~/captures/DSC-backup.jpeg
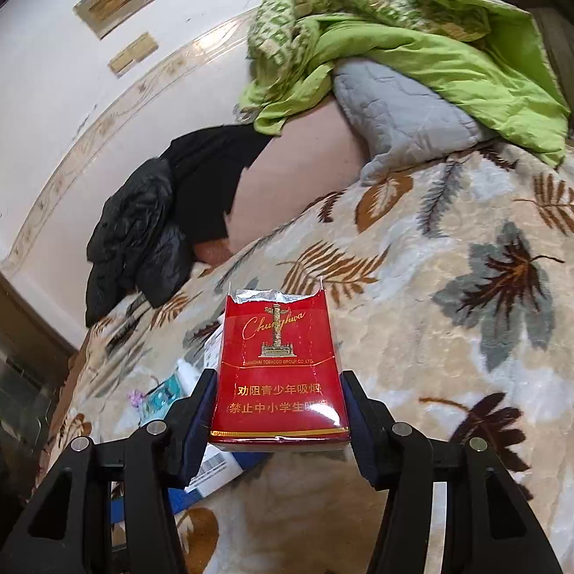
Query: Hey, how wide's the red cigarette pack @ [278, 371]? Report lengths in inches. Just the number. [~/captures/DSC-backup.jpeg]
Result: 2.0
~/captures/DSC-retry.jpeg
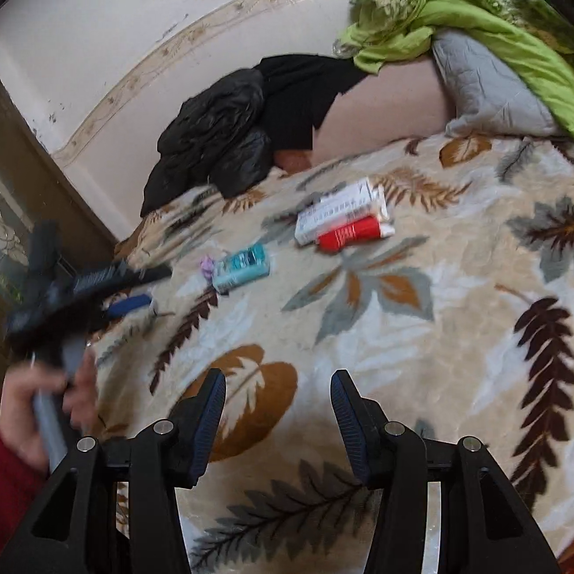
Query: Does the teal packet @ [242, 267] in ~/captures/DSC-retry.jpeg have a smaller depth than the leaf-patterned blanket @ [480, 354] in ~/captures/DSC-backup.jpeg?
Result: no
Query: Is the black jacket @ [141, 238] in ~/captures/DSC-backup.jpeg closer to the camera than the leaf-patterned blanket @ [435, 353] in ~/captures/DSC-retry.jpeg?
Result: no
